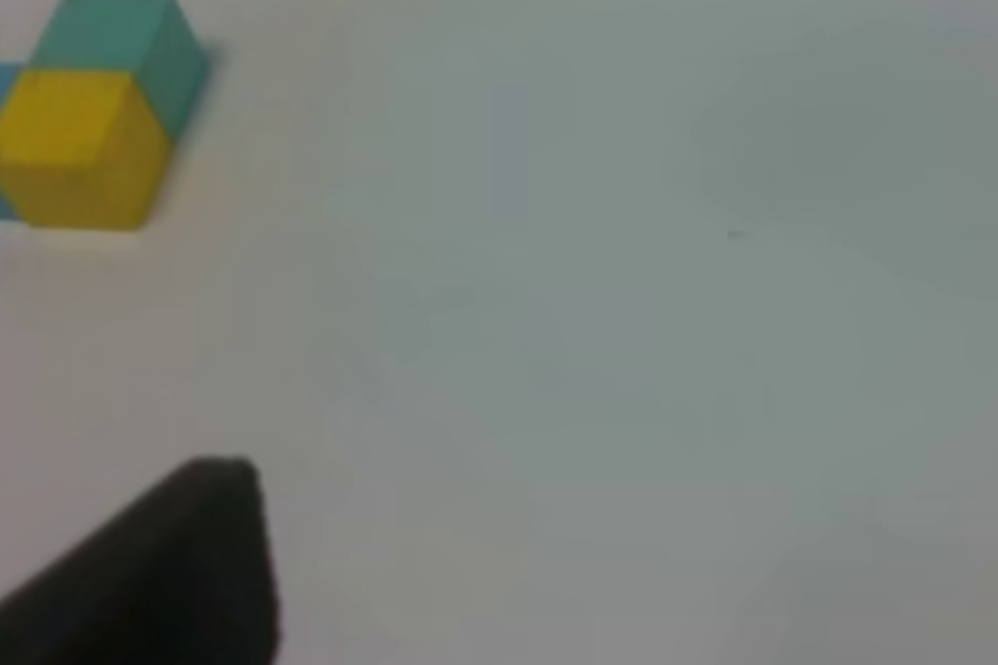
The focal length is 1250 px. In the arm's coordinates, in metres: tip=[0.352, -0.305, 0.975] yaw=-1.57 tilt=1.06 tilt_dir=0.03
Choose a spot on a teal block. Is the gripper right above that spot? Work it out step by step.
Teal block: at (123, 36)
Where the gripper would land: below the image
Gap right in the image ≈ -0.167 m
Gap up in the image ≈ 0.217 m
Image right, in the arm's axes = (cos(yaw), sin(yaw)) = (cos(-1.57), sin(-1.57)) = (0.001, -1.000)
Image up, in the arm's axes = (-sin(yaw), cos(yaw)) = (1.000, 0.001)
Move = gap right × image right + gap up × image up = -0.167 × (0.001, -1.000) + 0.217 × (1.000, 0.001) = (0.217, 0.167) m
Goal = tip + move = (0.352, -0.305) + (0.217, 0.167) = (0.569, -0.138) m
Distance to move = √(0.217² + 0.167²) = 0.274 m
Lined up (within 0.02 m)? 0.274 ≥ 0.02, so no
